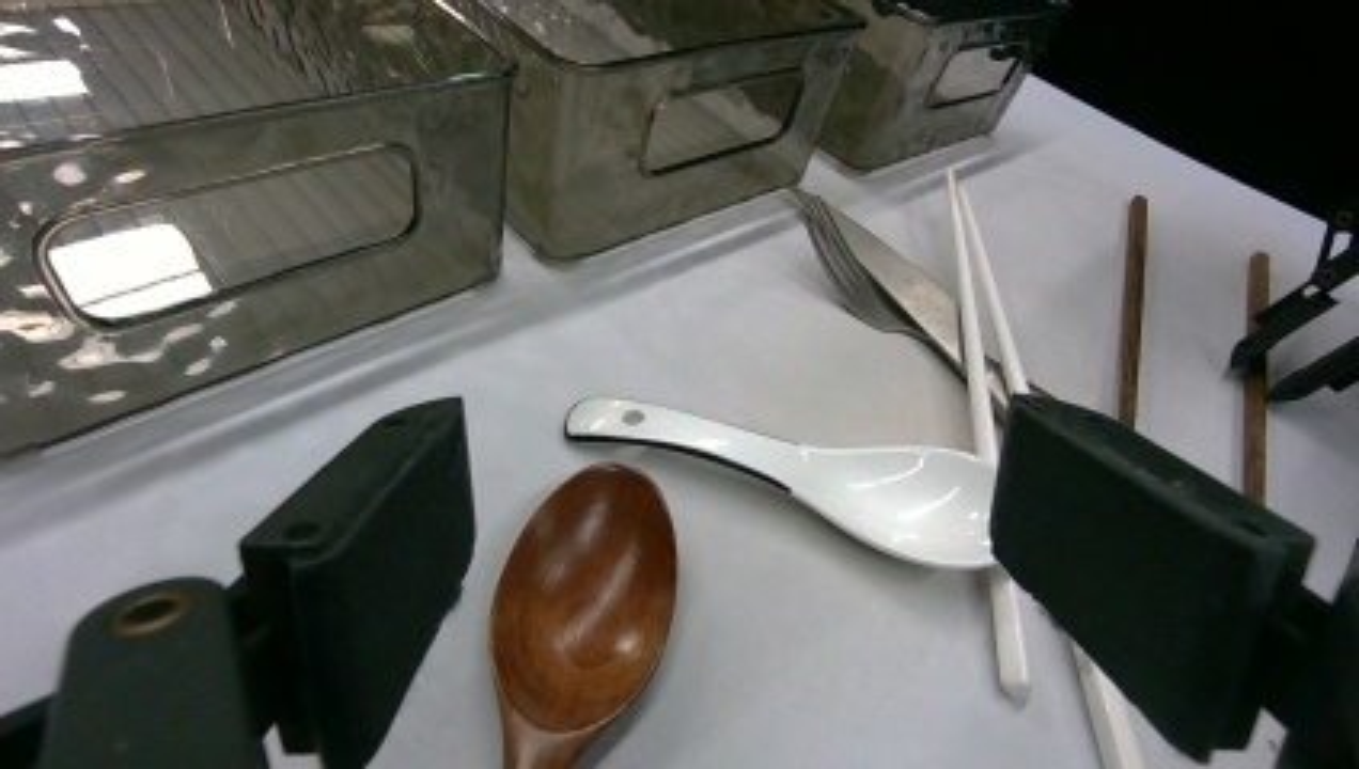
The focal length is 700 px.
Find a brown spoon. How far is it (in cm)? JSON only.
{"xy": [581, 610], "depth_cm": 15.7}
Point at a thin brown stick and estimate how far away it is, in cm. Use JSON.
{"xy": [1136, 264], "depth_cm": 34.9}
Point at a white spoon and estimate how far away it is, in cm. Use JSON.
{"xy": [902, 495], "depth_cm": 20.5}
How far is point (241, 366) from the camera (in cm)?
19.3
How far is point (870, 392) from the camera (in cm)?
24.9
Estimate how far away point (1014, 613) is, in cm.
18.9
